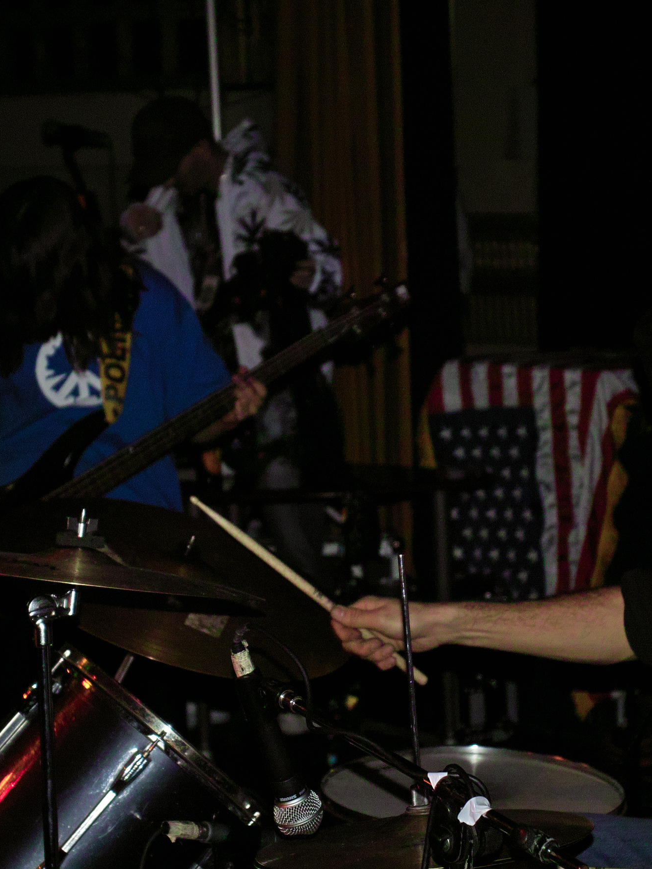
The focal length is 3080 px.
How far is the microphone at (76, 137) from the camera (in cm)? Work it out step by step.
Opposite edges: (41, 131), (112, 145)
Actual span parallel to the image plane ~ 14.1 cm
Apparent span = sqrt((112 - 41)**2 + (145 - 131)**2) = 72 px
Distance from the camera = focal length * actual span / apparent span = 3080 * 14.1 / 72 = 603.2 cm
